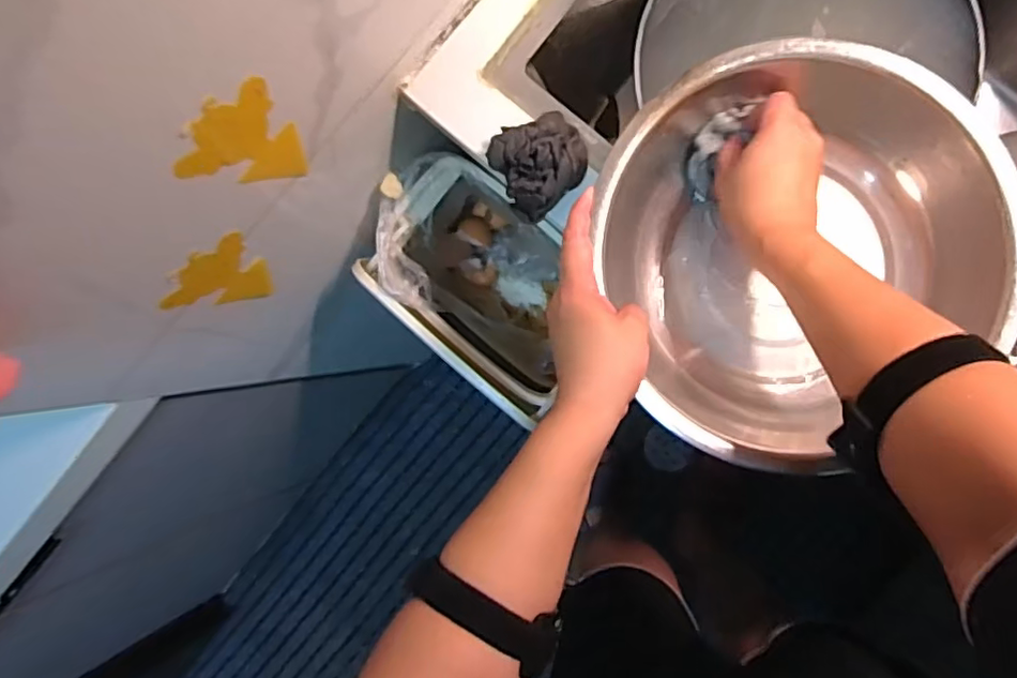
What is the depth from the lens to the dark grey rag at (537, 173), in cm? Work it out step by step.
Opposite edges: (502, 128), (549, 212)
True size parallel to the image plane ≈ 7.3 cm
Apparent size = √((549 - 502)² + (212 - 128)²) = 96 px
Focal length ≈ 640 px
Depth = focal length × true size / apparent size = 640 × 7.3 / 96 = 48.7 cm
